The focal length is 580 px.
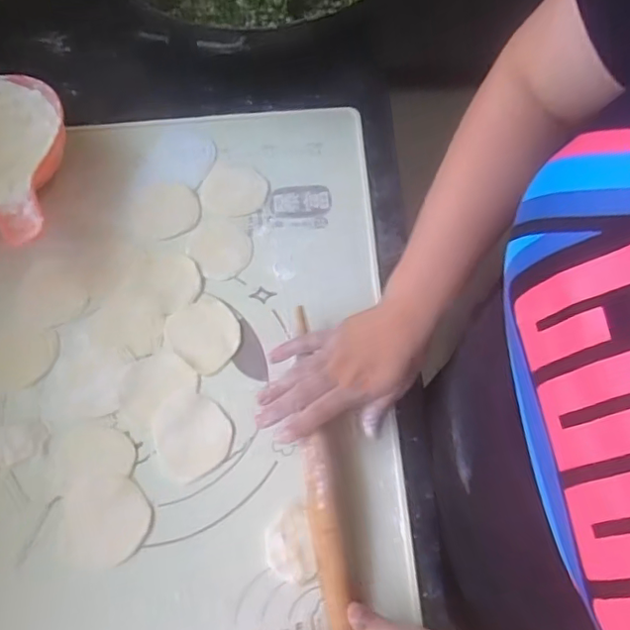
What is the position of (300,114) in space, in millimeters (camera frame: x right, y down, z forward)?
(-16, -224, 645)

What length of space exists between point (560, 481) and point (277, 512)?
0.28 meters

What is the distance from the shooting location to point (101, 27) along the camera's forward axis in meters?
0.71

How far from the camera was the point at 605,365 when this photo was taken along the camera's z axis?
214 mm

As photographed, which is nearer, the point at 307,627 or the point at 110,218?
the point at 307,627

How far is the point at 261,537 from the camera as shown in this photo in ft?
1.52

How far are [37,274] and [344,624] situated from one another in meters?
0.42

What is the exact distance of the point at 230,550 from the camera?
1.509 feet

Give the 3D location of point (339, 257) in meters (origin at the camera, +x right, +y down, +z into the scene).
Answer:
(0.024, -0.057, 0.564)

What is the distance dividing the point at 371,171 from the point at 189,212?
0.20 meters

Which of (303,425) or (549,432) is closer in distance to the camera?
(549,432)

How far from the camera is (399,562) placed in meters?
0.45

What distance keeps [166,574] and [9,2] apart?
712 millimetres

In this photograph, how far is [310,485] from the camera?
1.472ft

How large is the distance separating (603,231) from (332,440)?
0.29 meters

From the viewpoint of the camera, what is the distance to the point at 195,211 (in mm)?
594

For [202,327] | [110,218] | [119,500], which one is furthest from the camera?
[110,218]

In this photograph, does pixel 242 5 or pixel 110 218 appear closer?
pixel 110 218

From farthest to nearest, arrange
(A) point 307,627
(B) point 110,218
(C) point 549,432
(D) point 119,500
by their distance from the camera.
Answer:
(B) point 110,218
(D) point 119,500
(A) point 307,627
(C) point 549,432

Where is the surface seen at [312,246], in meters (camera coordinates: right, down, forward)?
(-0.002, -0.069, 0.574)

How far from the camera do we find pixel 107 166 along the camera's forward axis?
2.042 feet

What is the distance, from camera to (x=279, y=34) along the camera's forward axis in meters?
0.56

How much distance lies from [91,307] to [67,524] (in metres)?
0.20
